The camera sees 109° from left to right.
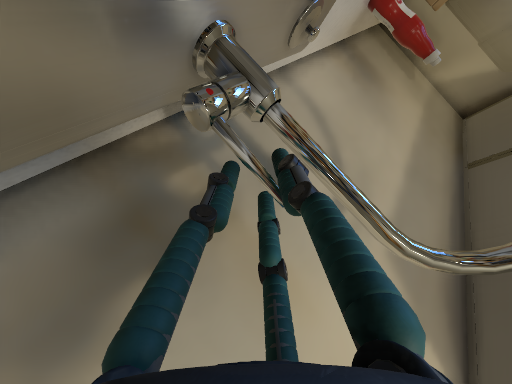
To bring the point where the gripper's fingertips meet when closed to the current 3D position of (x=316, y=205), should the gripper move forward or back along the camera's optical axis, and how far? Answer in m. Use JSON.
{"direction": "back", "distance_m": 0.088}

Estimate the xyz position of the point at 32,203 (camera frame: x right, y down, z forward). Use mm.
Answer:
(-186, 10, 153)

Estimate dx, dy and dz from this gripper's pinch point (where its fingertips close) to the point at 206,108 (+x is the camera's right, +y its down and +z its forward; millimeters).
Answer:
(-40, -52, -29)

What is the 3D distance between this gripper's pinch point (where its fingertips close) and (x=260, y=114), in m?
0.065

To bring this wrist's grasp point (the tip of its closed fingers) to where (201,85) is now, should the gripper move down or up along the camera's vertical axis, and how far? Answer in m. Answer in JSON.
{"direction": "up", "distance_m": 0.072}

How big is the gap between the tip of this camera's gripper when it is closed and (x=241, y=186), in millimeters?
78

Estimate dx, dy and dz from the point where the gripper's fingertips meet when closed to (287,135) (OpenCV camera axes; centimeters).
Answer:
(2.8, -4.5, 1.2)

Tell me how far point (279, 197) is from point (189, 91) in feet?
0.345

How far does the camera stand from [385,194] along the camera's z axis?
14.66 inches

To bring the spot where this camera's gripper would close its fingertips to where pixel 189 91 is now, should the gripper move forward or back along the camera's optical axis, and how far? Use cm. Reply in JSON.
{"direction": "back", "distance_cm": 3.0}

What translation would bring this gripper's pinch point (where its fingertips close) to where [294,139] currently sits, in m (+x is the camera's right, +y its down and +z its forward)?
(0.034, -0.041, 0.011)

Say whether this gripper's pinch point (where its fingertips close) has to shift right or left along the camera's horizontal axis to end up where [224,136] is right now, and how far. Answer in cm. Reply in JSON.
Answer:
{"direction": "left", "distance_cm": 2.8}

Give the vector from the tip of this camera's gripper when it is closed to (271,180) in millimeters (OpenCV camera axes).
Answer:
(10, 1, -18)

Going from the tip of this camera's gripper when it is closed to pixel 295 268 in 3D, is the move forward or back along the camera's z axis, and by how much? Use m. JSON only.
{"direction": "forward", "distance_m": 0.064}

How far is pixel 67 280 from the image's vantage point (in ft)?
0.478

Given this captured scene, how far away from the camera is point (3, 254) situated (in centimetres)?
13.7

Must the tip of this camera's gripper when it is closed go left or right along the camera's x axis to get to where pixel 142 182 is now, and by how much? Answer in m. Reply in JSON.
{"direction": "left", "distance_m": 0.122}

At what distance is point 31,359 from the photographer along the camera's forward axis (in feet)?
0.411
